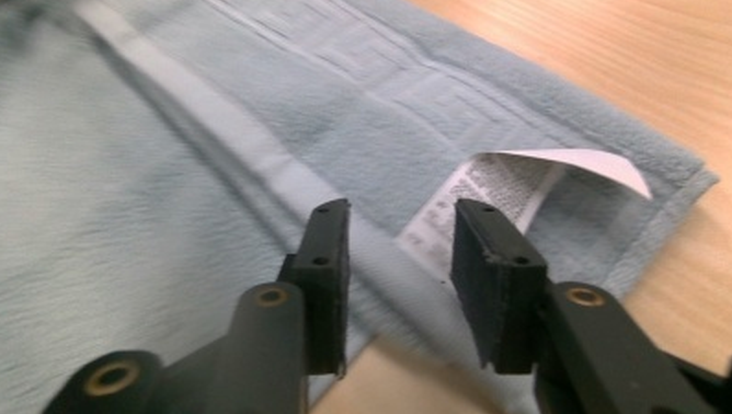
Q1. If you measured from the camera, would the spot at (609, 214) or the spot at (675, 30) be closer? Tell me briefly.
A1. That's the spot at (609, 214).

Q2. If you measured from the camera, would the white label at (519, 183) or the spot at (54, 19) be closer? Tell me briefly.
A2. That's the white label at (519, 183).

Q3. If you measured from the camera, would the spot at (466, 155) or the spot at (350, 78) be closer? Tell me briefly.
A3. That's the spot at (466, 155).

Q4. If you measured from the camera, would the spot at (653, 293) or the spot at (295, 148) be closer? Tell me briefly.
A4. That's the spot at (653, 293).

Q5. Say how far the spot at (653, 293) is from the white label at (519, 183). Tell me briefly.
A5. 0.056 m or so.

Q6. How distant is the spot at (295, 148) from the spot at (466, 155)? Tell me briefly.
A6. Just about 0.073 m.

